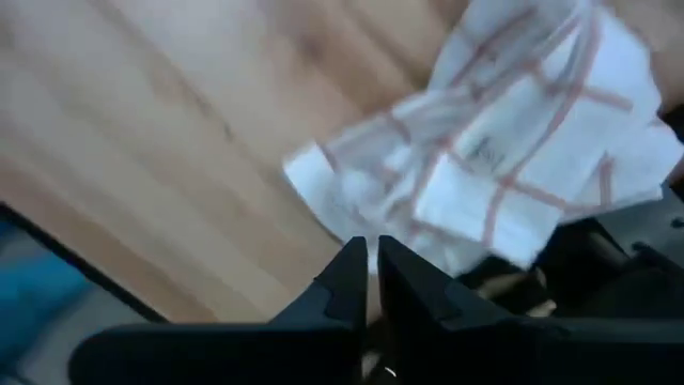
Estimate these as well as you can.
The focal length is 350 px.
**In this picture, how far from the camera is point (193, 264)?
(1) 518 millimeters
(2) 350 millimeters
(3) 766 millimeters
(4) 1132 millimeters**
2

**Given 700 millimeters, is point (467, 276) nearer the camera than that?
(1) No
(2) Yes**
2

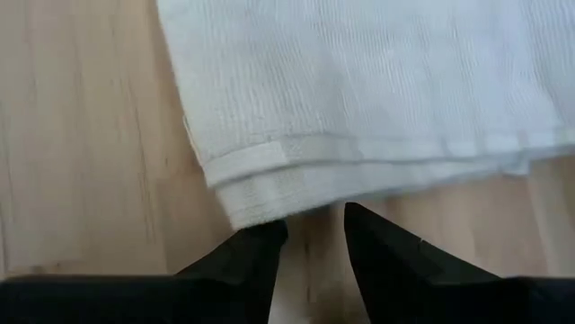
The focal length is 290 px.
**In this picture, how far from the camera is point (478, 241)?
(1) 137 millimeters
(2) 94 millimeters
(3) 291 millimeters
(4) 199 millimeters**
1

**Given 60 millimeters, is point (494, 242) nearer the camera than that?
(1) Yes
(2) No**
2

